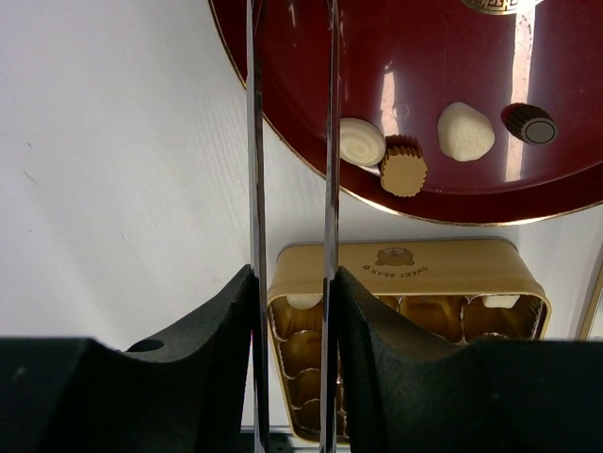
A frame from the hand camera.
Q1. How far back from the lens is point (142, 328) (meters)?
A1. about 0.366 m

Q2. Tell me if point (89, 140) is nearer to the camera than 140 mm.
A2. no

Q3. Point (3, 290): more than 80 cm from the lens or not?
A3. no

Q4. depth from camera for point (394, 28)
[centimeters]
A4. about 20.1 cm

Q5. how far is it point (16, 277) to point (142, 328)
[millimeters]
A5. about 127 mm

